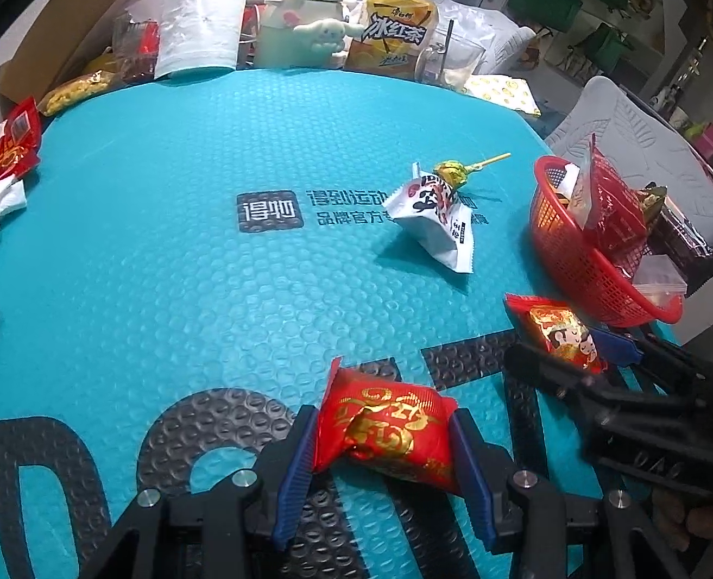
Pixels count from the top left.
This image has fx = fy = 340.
In terms of distance to the camera, between the gold lollipop at (454, 171) and the white snack packet at (437, 223) the larger belongs to the gold lollipop.
The distance between the lens and the red basket at (579, 266) is 18.7 cm.
The camera's distance to the white chair at (633, 131) comes out to 46.1 cm.
The distance from the white snack packet at (437, 223) to the gold lollipop at (454, 171) is 8.4 cm.
From where the picture was taken, the teal mat at (166, 299) is about 14.5 cm away.
